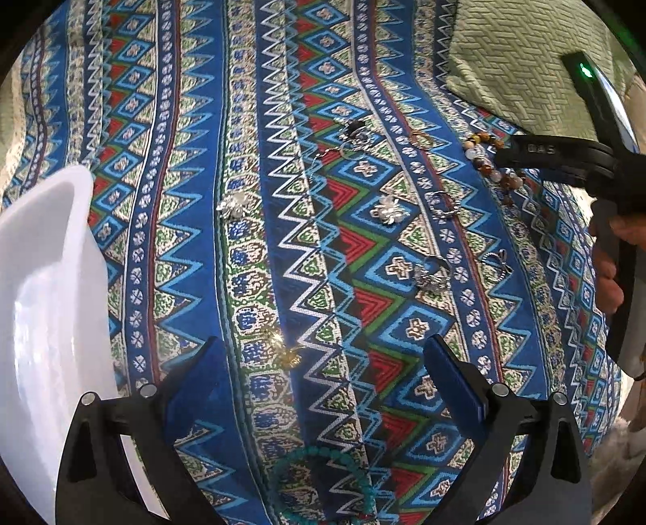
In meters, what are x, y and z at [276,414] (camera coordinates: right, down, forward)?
(-0.023, 0.075, 0.109)

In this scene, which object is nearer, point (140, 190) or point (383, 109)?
point (140, 190)

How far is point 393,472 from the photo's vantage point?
3.87 inches

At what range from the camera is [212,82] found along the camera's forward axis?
0.173m

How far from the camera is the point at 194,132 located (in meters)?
0.171

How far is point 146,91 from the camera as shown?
15.5cm

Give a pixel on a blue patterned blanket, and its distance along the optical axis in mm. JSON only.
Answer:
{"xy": [363, 250], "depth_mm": 142}

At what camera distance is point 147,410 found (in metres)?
0.053

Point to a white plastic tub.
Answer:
(40,307)

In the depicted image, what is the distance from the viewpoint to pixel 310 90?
19.0cm

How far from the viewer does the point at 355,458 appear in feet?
0.333

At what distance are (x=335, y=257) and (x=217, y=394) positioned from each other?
0.101 m

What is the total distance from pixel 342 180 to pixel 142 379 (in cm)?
18.0

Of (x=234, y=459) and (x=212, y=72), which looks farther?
(x=212, y=72)

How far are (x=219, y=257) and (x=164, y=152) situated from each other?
0.396ft

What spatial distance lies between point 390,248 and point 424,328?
0.167 feet

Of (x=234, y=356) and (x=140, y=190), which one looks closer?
(x=234, y=356)

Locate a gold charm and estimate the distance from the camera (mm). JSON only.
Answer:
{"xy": [289, 355], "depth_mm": 121}

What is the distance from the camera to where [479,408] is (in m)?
0.058

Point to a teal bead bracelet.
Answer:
(323, 481)

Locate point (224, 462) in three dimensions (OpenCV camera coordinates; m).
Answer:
(-0.054, 0.106, 0.097)
